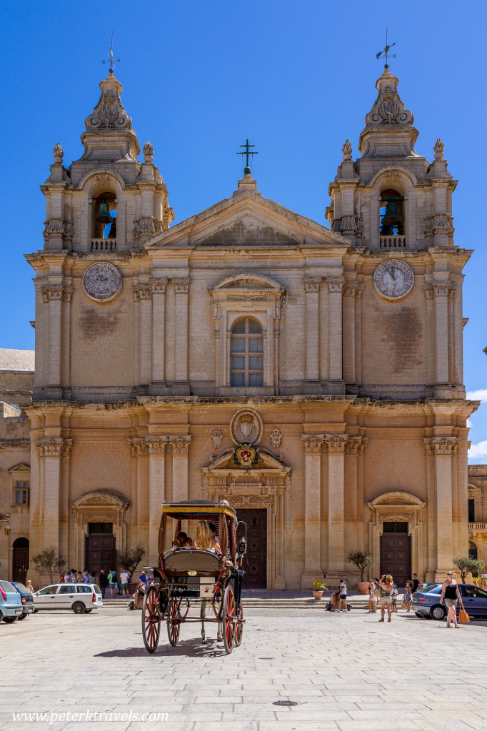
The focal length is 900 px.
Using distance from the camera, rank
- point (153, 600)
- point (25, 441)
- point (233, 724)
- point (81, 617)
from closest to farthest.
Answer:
point (233, 724) → point (153, 600) → point (81, 617) → point (25, 441)

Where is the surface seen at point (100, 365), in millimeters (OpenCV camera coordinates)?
(-6283, 16, 39406)

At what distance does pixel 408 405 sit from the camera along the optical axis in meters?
37.8

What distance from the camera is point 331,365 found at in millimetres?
37406

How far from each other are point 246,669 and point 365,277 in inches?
1014

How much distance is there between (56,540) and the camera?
37625 millimetres

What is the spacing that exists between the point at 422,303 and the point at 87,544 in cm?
1782

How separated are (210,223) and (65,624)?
18.9 m

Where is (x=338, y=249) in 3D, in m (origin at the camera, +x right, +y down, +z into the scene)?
(3.98, -4.89, 37.81)

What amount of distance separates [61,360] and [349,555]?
14876 millimetres

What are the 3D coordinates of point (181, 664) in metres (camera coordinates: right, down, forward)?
(-1.12, 5.40, 16.22)

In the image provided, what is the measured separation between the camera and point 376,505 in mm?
37469

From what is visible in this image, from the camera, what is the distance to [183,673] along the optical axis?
15062 millimetres

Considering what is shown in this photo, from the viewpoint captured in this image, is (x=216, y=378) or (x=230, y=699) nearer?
(x=230, y=699)

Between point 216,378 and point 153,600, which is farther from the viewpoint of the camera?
point 216,378

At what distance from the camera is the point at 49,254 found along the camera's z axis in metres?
39.3

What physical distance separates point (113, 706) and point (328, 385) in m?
25.8

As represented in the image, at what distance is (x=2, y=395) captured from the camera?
55875mm

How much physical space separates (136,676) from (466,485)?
990 inches

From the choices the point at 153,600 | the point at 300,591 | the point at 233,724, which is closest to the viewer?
the point at 233,724

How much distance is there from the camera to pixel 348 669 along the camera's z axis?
1605 cm

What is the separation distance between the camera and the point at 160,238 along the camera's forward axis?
38219mm

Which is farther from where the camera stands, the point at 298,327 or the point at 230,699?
the point at 298,327
